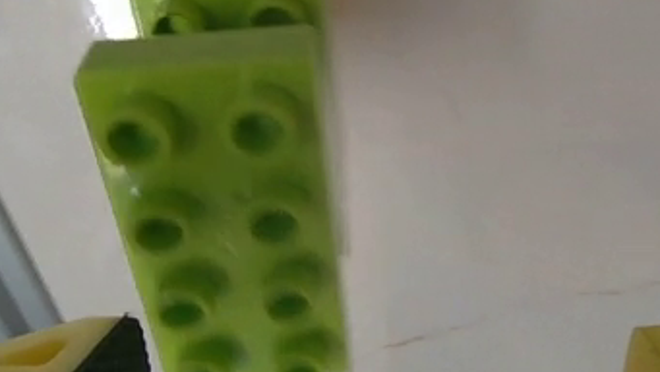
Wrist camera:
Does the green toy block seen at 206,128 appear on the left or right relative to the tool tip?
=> left
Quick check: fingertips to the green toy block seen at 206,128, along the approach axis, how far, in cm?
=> 2.1
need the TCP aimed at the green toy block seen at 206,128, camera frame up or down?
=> up
